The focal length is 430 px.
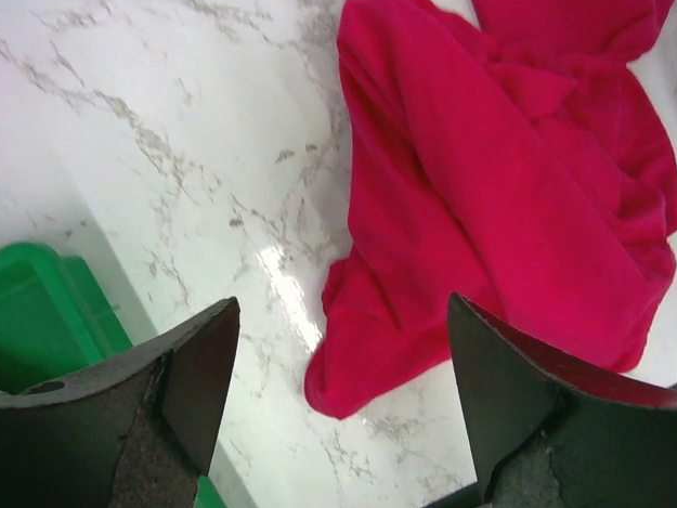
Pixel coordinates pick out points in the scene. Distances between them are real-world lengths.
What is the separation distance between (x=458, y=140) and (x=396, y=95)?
0.153 ft

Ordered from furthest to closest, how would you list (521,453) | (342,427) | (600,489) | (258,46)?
(342,427), (258,46), (521,453), (600,489)

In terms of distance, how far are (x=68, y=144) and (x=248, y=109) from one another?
13.4 cm

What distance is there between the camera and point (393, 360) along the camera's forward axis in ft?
1.017

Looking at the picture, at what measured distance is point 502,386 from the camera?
9.6cm

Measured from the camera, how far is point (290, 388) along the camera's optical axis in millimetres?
338

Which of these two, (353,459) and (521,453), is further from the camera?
(353,459)

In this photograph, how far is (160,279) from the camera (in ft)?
1.067

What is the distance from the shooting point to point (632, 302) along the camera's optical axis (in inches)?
10.07

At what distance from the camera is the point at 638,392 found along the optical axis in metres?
0.066

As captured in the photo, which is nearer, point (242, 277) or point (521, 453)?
point (521, 453)

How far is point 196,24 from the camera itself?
30.6 cm

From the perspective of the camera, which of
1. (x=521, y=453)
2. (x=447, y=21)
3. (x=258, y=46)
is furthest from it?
(x=258, y=46)

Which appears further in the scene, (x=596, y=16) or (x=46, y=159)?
(x=46, y=159)

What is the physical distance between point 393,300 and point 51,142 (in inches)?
10.79

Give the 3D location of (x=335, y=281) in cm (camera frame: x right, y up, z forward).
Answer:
(-0.2, -2.0, 32.0)

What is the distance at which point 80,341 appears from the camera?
26.6 cm

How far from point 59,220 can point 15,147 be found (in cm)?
6.0

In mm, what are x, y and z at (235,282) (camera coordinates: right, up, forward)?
(-79, -22, 327)

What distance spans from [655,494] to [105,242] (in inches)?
13.62

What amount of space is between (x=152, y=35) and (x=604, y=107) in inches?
12.85

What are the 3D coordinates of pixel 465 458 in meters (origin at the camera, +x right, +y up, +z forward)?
(0.106, -0.171, 0.350)

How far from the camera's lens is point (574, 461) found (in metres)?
0.066
